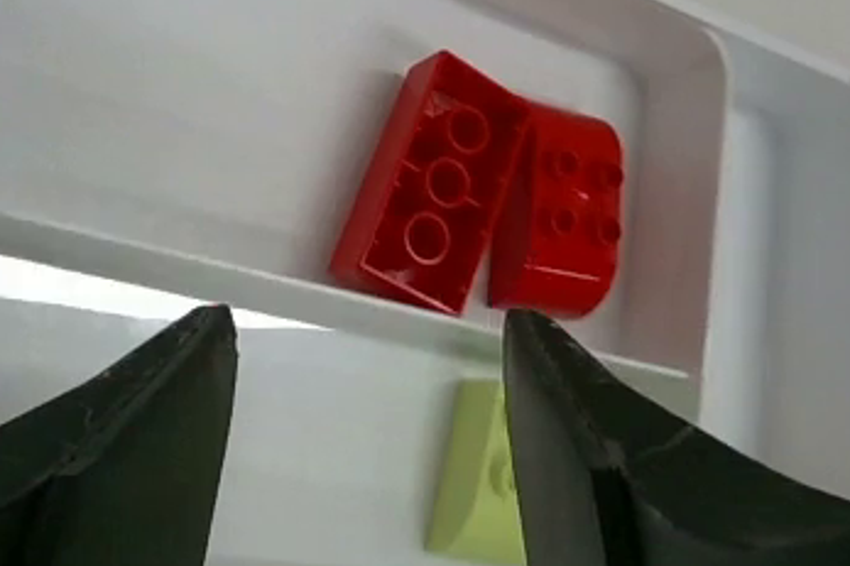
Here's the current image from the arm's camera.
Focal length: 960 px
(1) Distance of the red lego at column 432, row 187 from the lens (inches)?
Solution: ~9.7 inches
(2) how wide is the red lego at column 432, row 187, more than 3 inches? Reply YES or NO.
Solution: NO
